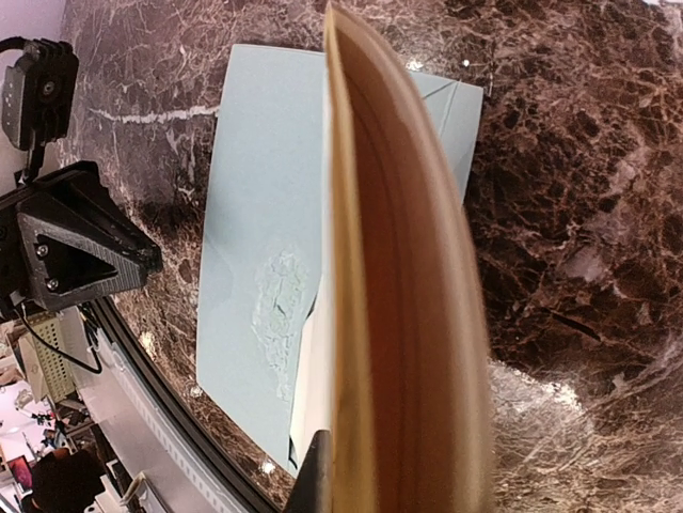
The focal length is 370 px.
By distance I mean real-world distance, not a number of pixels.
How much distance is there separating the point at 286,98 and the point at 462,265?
96 millimetres

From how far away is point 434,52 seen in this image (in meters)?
0.101

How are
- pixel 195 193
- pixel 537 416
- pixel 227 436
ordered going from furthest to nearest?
pixel 227 436, pixel 195 193, pixel 537 416

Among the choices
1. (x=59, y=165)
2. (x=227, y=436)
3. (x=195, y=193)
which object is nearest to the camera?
(x=195, y=193)

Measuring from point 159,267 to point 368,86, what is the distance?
0.131 m

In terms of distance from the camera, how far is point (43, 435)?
7.683 feet

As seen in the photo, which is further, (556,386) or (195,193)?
(195,193)

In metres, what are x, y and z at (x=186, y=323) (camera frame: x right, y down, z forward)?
(-0.099, 0.045, 0.234)

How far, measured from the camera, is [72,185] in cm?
16.9

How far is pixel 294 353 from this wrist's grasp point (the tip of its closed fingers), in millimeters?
73

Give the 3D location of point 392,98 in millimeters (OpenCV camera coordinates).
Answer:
(19, -50, 108)

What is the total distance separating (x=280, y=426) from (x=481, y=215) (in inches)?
6.14

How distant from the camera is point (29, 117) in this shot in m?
0.125

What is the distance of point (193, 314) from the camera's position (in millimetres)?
225

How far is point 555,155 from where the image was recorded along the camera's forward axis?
0.286ft

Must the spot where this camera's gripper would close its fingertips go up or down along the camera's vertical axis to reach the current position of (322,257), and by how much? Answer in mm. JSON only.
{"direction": "up", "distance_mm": 52}

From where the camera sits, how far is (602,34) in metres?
0.069

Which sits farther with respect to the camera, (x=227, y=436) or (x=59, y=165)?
(x=59, y=165)

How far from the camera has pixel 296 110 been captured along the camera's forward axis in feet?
0.456

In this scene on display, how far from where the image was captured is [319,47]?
0.126 meters

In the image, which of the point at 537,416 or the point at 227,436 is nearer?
the point at 537,416

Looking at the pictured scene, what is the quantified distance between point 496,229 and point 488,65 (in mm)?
50

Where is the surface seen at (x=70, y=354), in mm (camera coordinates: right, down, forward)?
(-573, 213, 646)

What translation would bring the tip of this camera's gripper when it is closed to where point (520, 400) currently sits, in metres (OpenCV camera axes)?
(0.064, -0.004, 0.013)

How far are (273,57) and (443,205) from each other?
0.322 feet

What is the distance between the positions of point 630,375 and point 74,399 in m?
3.914

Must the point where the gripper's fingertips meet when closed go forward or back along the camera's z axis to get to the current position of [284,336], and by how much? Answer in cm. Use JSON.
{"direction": "forward", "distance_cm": 7.3}
